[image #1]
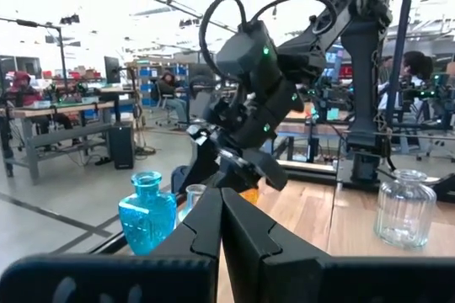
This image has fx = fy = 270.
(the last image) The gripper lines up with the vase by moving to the right.
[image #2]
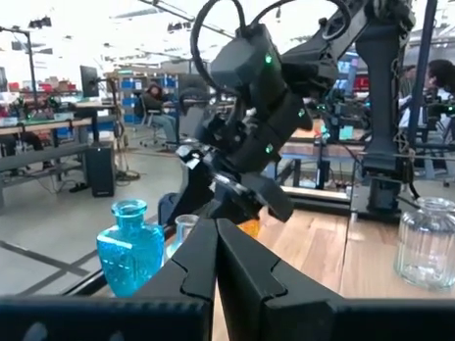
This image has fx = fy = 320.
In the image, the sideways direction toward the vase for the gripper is right.
